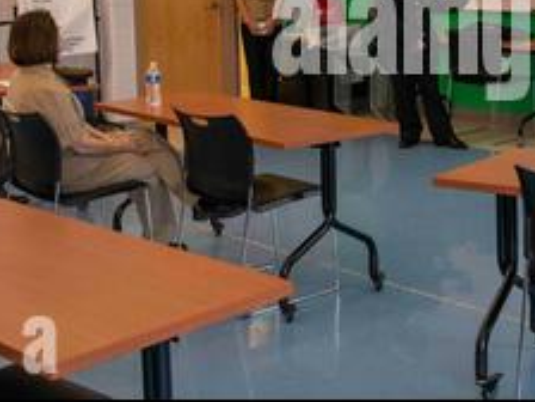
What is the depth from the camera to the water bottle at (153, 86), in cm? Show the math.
Edges: (153, 61), (153, 106)
True size across the view ≈ 21.6 cm
Apparent size = 106 − 61 = 45 px
Focal length ≈ 1080 px
Distance = focal length × true size / apparent size = 1080 × 21.6 / 45 = 518.4 cm
